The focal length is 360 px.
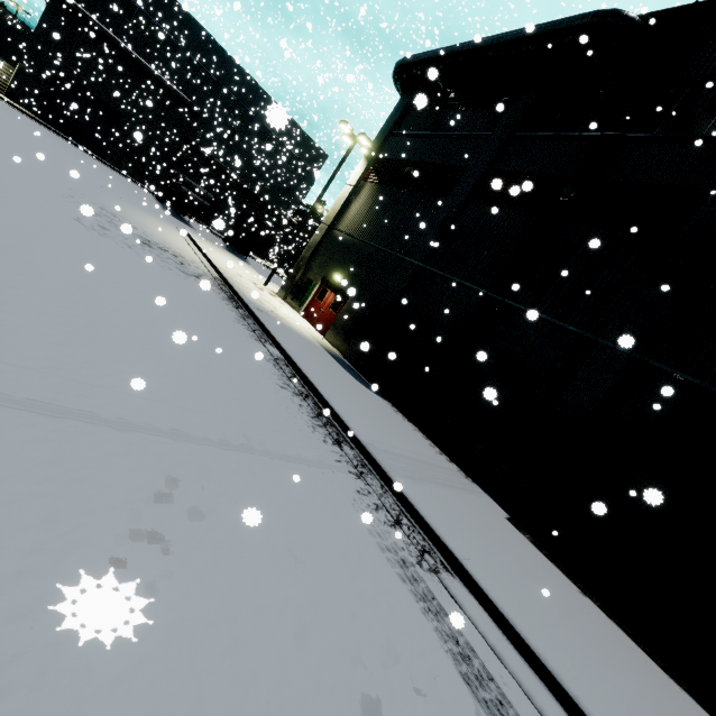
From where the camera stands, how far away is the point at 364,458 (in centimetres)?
700

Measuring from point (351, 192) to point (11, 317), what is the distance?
712 inches

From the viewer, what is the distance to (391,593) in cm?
406

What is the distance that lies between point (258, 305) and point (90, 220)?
5.69m

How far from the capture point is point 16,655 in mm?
1856

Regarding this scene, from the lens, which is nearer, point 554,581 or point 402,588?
point 402,588

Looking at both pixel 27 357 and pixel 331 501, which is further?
pixel 331 501

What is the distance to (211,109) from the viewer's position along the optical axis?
35.8 m

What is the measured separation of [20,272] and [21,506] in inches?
185

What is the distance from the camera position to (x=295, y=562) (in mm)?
3604

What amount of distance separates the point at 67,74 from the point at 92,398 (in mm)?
41589

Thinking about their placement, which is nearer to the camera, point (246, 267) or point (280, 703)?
point (280, 703)

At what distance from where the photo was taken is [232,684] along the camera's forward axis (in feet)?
7.66

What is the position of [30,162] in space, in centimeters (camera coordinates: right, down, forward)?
(-1221, -731, 1338)

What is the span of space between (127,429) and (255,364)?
4.57 meters

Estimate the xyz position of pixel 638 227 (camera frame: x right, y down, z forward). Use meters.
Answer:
(7.49, -3.50, 9.62)

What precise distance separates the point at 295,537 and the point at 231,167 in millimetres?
43529

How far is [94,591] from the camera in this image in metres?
0.62

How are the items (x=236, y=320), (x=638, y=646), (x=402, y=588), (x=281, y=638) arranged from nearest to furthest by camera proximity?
(x=281, y=638)
(x=402, y=588)
(x=638, y=646)
(x=236, y=320)

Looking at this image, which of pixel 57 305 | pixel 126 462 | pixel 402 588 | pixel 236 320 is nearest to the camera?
pixel 126 462

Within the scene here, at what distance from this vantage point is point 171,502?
333 centimetres

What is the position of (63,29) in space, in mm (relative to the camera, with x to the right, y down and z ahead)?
(-23519, -26188, 28612)

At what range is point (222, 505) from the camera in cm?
368
